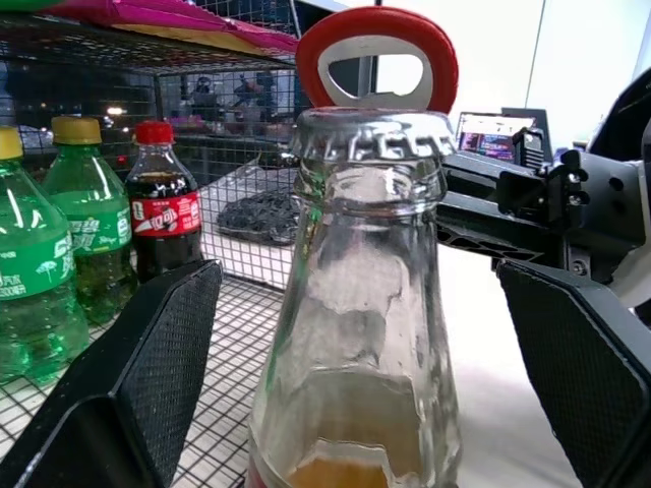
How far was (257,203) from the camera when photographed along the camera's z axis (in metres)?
0.57

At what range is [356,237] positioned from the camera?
93 mm

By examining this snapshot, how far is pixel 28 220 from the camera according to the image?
0.23 metres

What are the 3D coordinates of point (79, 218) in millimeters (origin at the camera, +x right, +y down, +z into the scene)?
(-180, -20, 289)

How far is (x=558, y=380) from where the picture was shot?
0.07m

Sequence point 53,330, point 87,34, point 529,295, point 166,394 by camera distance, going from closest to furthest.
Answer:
point 166,394 < point 529,295 < point 87,34 < point 53,330

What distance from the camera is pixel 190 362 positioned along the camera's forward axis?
0.08m

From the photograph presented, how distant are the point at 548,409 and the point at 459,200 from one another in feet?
0.27

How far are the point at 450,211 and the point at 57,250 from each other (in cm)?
23.3

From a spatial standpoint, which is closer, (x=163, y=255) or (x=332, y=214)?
(x=332, y=214)

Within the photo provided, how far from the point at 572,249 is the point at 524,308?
70mm

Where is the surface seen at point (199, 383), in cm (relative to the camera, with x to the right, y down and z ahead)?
(-2.7, 3.0, 8.6)

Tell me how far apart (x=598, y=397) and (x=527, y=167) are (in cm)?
12.7

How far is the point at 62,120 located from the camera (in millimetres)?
280

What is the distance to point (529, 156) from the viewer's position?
0.597 ft

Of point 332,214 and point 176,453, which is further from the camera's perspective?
point 332,214

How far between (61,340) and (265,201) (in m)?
0.35

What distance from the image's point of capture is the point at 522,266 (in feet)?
0.31

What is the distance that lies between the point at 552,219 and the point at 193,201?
0.942 ft

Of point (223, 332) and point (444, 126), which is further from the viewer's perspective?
point (223, 332)

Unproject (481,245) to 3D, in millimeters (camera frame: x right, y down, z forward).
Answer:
(61, 0, 157)

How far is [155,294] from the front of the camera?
7.4 centimetres

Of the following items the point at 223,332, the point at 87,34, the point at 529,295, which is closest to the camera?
the point at 529,295
